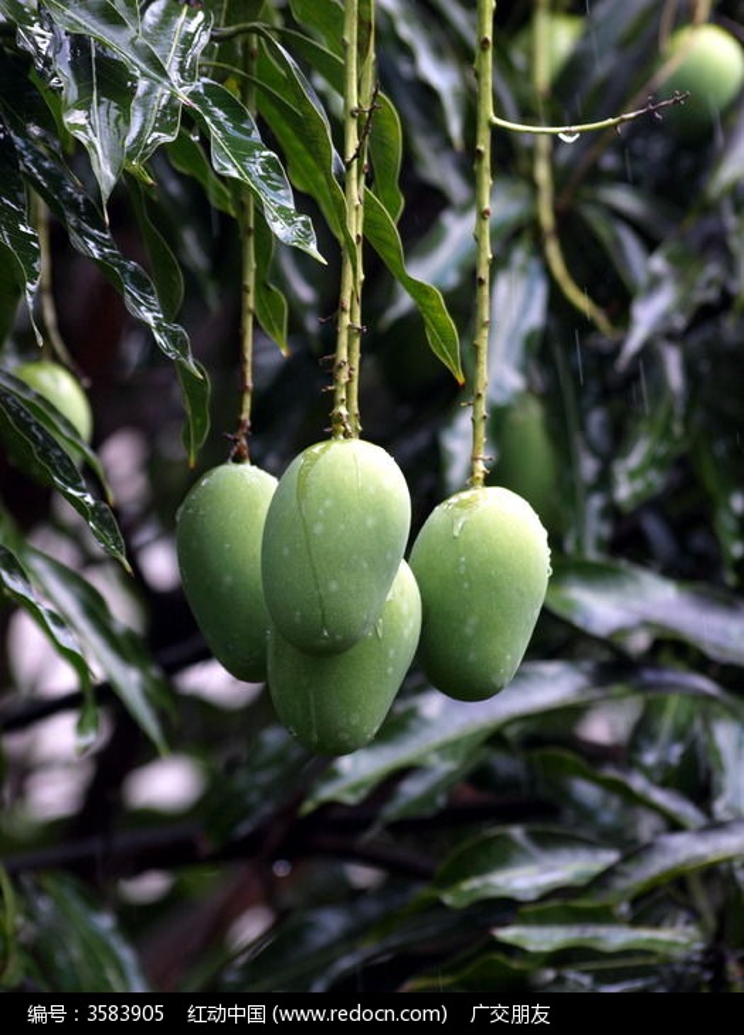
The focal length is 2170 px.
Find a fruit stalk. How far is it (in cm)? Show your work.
Position in the image: (248, 277)
Edges: (244, 460), (252, 34)
Size in pixels = sqrt((252 - 244)^2 + (460 - 34)^2) = 426 px
Actual size ≈ 20.3 cm
Distance = focal length * actual size / size in pixels = 2170 * 20.3 / 426 = 103.4 cm
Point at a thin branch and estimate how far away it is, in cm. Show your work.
Position in the image: (591, 126)
Edges: (493, 125), (689, 95)
Size in pixels = sqrt((689 - 493)^2 + (125 - 95)^2) = 198 px
Actual size ≈ 9.0 cm
Distance = focal length * actual size / size in pixels = 2170 * 9.0 / 198 = 98.6 cm
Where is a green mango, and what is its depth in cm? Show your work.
Position in the image: (479, 589)
Edges: (465, 699), (491, 487)
Size in pixels = sqrt((491 - 465)^2 + (699 - 487)^2) = 214 px
Actual size ≈ 9.8 cm
Distance = focal length * actual size / size in pixels = 2170 * 9.8 / 214 = 99.4 cm
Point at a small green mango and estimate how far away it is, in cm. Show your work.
Position in the image: (227, 563)
Edges: (221, 464), (235, 677)
Size in pixels = sqrt((235 - 221)^2 + (677 - 464)^2) = 213 px
Actual size ≈ 10.0 cm
Distance = focal length * actual size / size in pixels = 2170 * 10.0 / 213 = 101.9 cm
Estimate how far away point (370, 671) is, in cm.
97.4
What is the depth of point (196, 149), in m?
1.15
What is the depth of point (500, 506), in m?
1.00
